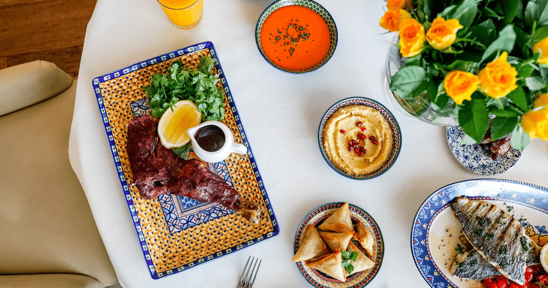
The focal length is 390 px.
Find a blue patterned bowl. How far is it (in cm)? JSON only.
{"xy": [385, 116], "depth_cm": 63.8}
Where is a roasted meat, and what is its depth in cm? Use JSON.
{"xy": [177, 172], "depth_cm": 61.7}
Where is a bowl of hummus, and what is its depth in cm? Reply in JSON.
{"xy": [360, 137], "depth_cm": 63.5}
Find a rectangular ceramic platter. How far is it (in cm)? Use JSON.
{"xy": [175, 214], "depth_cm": 62.9}
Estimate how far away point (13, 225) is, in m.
0.696
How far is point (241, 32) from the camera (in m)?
0.665
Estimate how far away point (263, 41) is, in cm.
64.9
